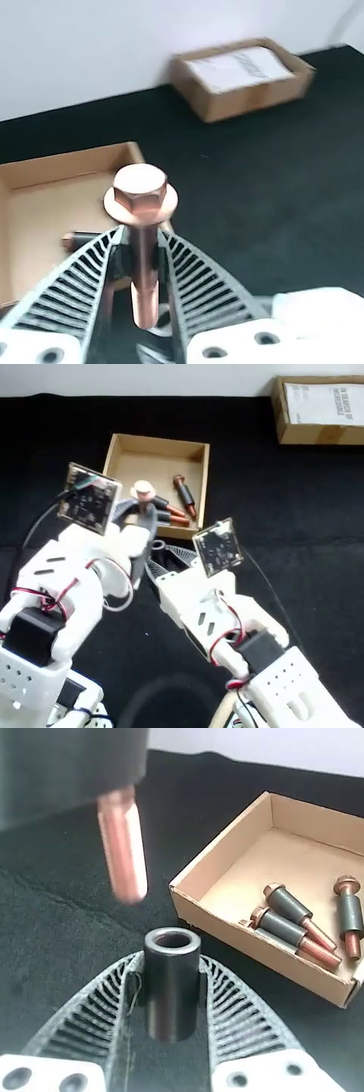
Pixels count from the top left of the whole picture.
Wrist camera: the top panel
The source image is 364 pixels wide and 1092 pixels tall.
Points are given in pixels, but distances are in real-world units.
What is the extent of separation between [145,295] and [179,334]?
0.202ft

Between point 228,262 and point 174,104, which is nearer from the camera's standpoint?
point 228,262

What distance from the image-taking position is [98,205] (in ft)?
1.436

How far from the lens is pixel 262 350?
0.243ft

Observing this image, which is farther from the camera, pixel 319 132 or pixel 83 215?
pixel 319 132

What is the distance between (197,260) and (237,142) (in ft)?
1.558

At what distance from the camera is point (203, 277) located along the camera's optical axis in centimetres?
10.1

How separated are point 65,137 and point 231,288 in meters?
0.468

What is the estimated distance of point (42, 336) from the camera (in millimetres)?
75

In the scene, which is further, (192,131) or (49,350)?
(192,131)

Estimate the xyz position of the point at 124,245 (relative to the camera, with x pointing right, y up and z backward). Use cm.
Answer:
(-2.0, -2.2, -12.1)

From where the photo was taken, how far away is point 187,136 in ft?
1.827

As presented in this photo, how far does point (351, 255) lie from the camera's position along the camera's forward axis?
44.7 centimetres

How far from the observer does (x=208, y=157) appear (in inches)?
20.86

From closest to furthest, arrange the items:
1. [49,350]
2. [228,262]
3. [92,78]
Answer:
[49,350] → [228,262] → [92,78]

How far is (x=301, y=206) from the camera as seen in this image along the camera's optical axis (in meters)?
0.490

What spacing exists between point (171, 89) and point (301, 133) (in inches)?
9.79

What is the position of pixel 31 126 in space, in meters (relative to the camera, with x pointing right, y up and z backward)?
(-0.229, 0.084, -0.518)

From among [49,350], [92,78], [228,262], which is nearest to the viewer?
[49,350]

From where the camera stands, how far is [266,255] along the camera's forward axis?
422 millimetres

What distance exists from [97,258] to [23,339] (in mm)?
40

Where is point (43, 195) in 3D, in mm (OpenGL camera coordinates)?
(-175, -17, -432)

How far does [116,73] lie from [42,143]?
184 mm
